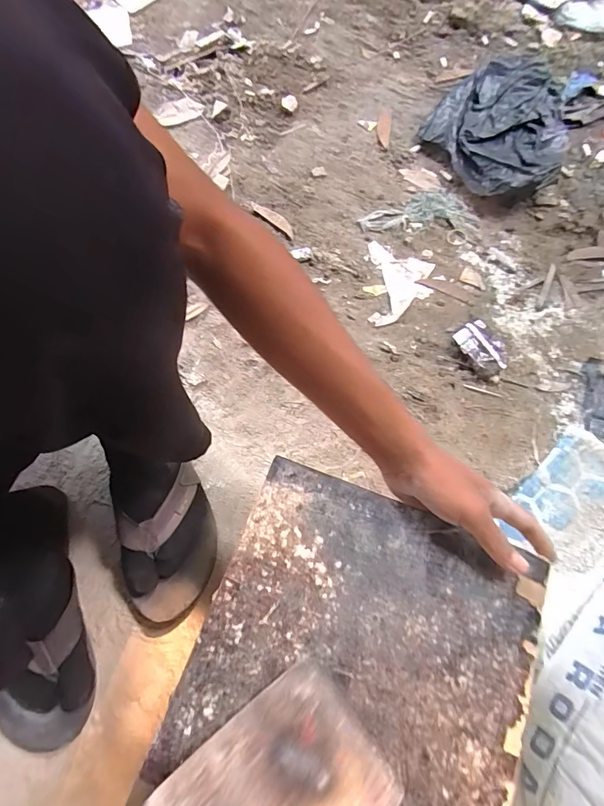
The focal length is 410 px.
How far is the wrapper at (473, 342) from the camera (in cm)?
59.6
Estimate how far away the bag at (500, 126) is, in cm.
72.0
